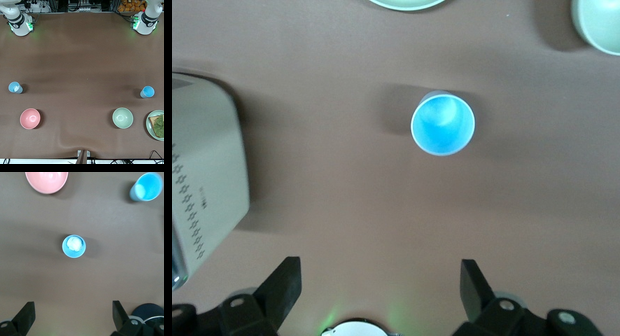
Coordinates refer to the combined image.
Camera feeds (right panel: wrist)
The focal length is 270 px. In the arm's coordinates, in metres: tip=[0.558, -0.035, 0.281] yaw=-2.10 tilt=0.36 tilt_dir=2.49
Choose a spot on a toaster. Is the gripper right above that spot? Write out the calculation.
Toaster: at (203, 182)
Spot straight below the gripper: (398, 132)
Gap right in the picture ~ -0.245 m
Gap up in the picture ~ -0.029 m
Picture right, in the arm's axes = (cos(yaw), sin(yaw)) = (cos(-2.10), sin(-2.10)) = (-0.505, -0.863)
Picture up, in the arm's axes = (-sin(yaw), cos(yaw)) = (0.863, -0.505)
Move = gap right * picture right + gap up * picture up = -0.245 * (-0.505, -0.863) + (-0.029) * (0.863, -0.505) = (0.099, 0.226) m
New position = tip + move = (0.558, -0.035) + (0.099, 0.226) = (0.657, 0.191) m
Distance to move = sqrt(0.099**2 + 0.226**2) = 0.247 m
Lined up (within 0.02 m)? 0.247 >= 0.02, so no
